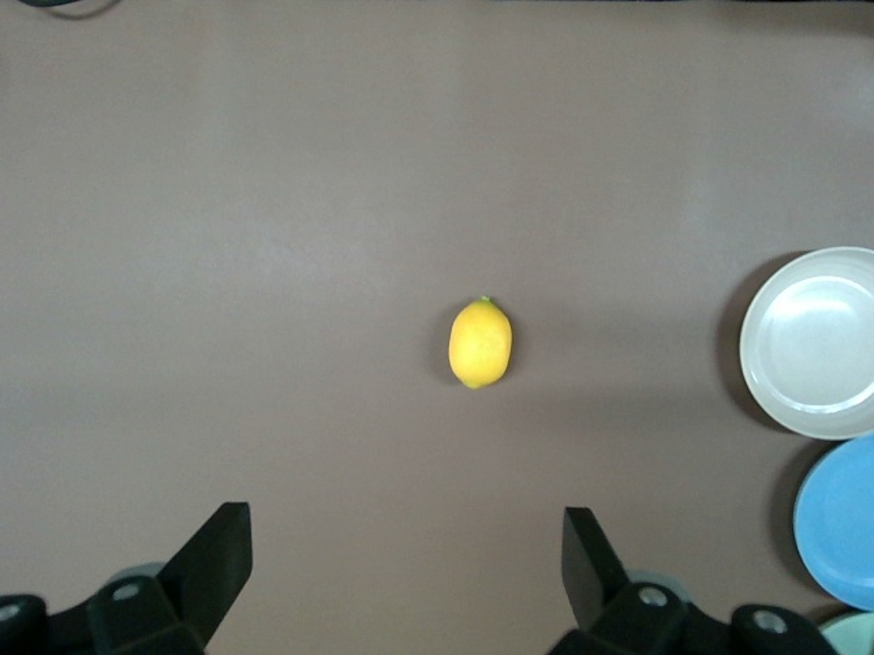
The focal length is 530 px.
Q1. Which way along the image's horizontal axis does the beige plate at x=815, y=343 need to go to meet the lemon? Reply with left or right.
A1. left

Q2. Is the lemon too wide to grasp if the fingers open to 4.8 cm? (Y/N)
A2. Y

